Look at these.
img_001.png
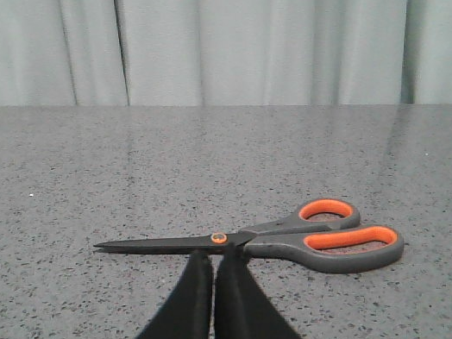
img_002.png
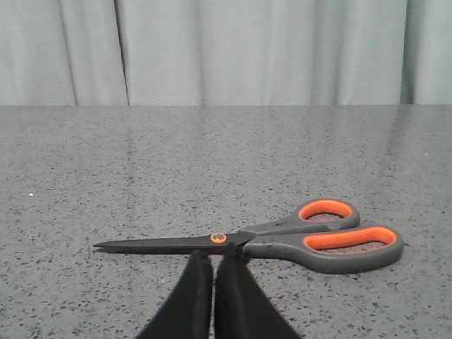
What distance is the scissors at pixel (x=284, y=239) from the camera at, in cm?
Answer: 28.1 centimetres.
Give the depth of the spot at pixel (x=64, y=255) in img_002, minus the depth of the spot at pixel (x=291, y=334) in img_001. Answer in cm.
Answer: 19.8 centimetres.
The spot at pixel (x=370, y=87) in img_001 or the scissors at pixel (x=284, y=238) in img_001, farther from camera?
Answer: The spot at pixel (x=370, y=87) in img_001.
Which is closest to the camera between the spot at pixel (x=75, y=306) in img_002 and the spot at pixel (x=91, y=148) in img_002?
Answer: The spot at pixel (x=75, y=306) in img_002.
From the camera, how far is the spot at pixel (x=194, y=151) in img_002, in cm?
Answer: 44.6 centimetres.
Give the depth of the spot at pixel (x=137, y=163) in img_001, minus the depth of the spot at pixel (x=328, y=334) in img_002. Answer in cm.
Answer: 19.5 centimetres.
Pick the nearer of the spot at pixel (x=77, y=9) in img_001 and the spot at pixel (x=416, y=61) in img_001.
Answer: The spot at pixel (x=77, y=9) in img_001.
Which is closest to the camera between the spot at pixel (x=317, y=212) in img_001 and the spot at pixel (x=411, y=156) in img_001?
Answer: The spot at pixel (x=317, y=212) in img_001.
